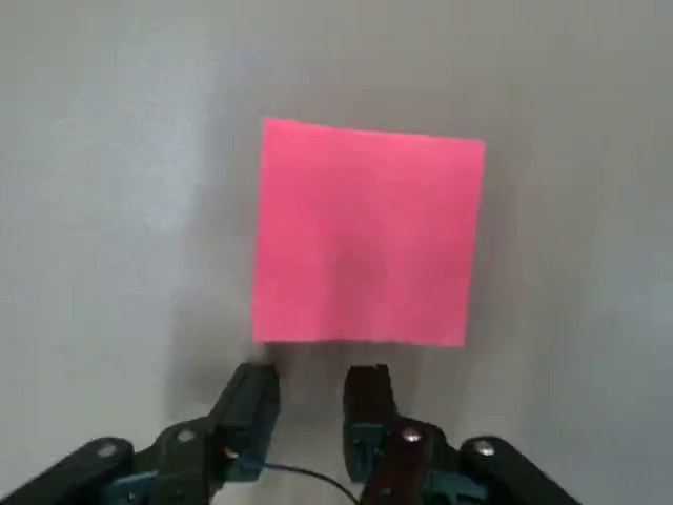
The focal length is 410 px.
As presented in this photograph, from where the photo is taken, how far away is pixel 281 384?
0.168 m

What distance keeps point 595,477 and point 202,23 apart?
26.2 cm

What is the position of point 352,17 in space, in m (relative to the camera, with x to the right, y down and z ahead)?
(0.005, -0.093, 0.157)

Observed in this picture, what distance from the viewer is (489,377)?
7.11 inches

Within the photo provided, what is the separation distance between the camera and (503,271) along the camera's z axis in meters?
0.176

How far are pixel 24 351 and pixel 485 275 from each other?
0.616ft

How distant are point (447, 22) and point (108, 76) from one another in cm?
13.2

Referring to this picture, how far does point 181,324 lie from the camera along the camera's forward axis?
163 mm

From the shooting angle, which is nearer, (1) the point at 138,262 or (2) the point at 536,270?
(1) the point at 138,262

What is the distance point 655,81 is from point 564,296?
103 millimetres

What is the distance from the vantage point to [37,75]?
0.145 meters

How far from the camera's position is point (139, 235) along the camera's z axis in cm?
15.6

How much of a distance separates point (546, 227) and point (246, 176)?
130 mm

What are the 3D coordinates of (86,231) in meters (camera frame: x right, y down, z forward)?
(-0.096, -0.009, 0.154)

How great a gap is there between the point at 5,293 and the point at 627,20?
276 mm

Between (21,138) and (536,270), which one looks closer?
(21,138)

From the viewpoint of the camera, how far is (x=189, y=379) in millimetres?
166

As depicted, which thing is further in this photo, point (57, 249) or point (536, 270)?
point (536, 270)

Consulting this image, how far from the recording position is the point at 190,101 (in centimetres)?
15.3

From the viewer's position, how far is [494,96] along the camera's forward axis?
170 mm

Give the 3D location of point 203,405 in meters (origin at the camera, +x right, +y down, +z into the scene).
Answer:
(-0.056, 0.062, 0.167)
